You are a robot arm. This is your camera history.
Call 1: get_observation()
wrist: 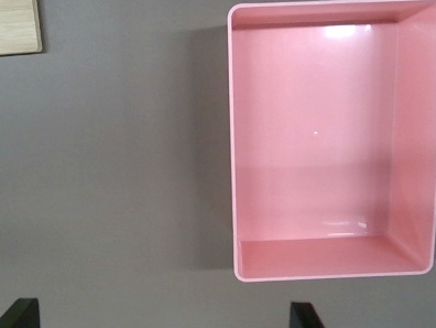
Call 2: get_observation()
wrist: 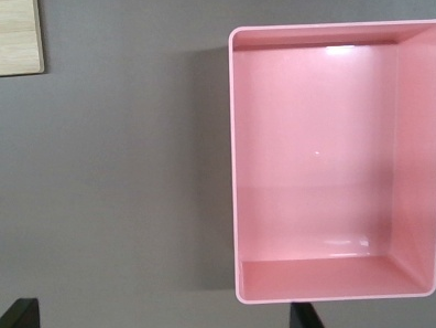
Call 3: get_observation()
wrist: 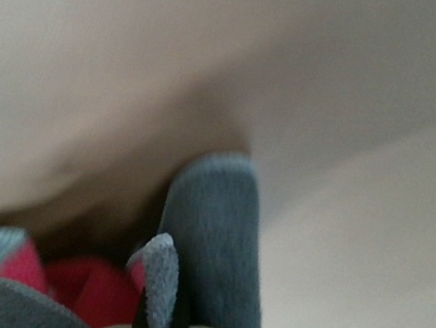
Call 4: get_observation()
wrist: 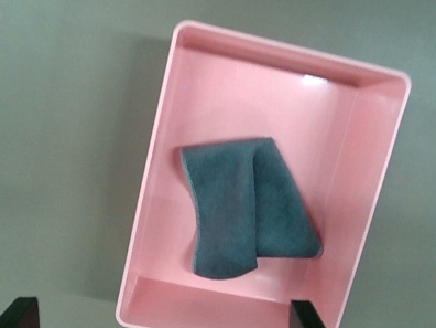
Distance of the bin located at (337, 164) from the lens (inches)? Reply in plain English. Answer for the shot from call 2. That's 23.4 in.
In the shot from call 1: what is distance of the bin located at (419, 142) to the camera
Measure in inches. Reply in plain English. Approximately 21.1 in.
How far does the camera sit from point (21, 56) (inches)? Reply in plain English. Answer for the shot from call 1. It's 21.6 in away.
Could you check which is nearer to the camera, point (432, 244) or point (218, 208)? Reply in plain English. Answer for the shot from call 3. It's point (218, 208).
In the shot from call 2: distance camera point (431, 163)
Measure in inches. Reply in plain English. I'd say 20.2 in.
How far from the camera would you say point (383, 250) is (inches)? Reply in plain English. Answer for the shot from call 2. Around 24.4 in.
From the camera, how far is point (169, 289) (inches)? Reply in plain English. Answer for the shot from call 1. Roughly 24.7 in from the viewpoint.
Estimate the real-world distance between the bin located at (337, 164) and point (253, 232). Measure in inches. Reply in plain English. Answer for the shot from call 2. Straight line: 5.9 in.
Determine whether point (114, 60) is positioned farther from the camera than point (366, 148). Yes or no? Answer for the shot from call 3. no
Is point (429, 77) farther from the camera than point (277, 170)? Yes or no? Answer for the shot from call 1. no
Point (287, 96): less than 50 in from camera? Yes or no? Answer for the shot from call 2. yes
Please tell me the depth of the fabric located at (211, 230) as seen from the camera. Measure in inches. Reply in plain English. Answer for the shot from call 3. Close to 6.7 in.
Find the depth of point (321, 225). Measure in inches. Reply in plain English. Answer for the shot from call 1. About 24.3 in.
